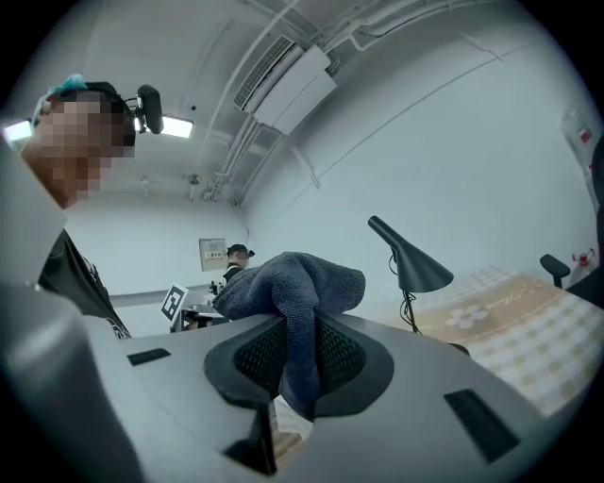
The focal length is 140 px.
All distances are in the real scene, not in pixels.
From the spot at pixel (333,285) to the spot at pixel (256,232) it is 259.0 centimetres.
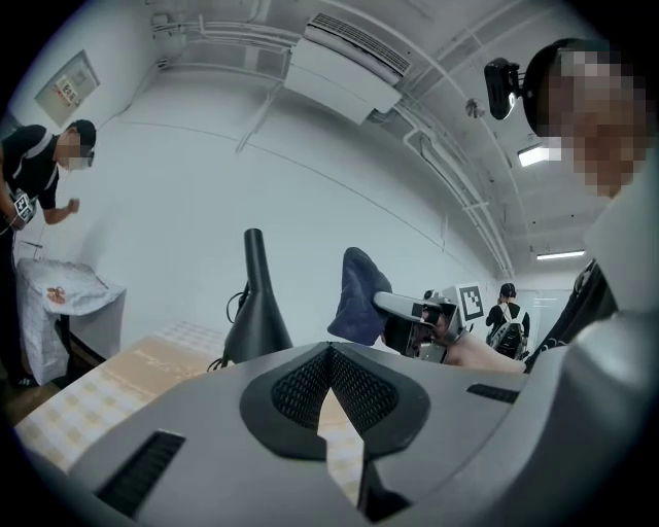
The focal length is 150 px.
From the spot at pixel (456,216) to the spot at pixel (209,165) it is 347.3 centimetres.
